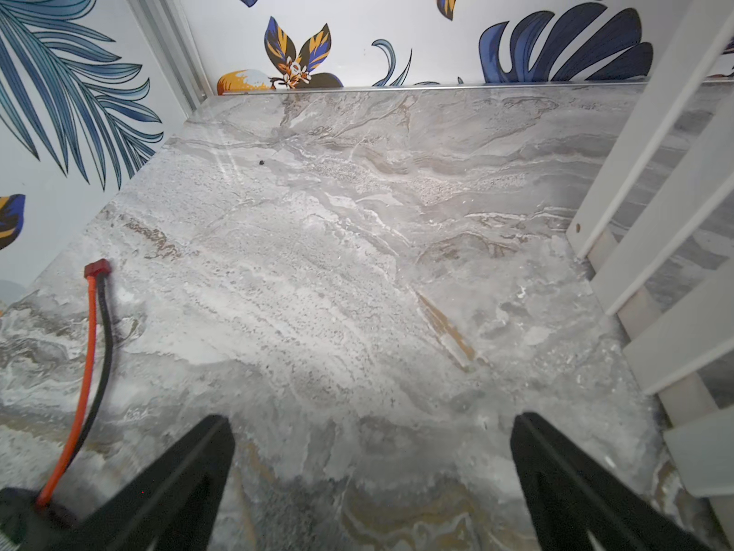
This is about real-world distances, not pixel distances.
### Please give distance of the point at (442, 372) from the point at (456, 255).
~7.6 cm.

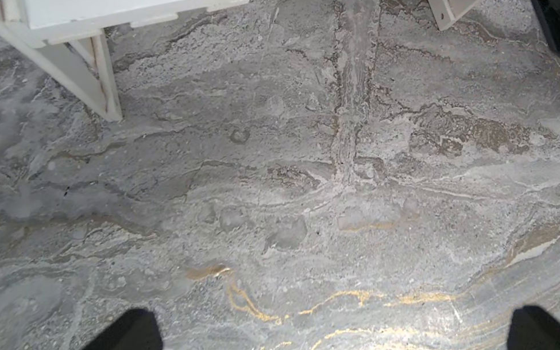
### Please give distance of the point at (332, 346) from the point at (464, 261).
~12.2 cm.

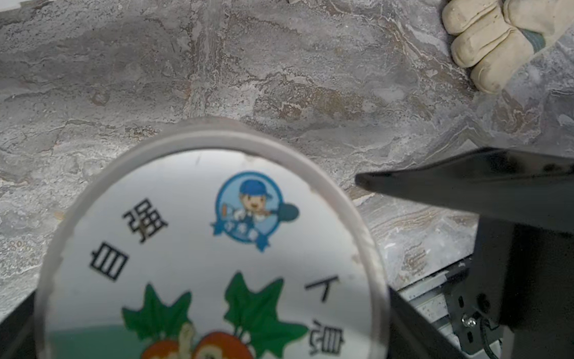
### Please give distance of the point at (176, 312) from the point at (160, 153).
~3.4 cm.

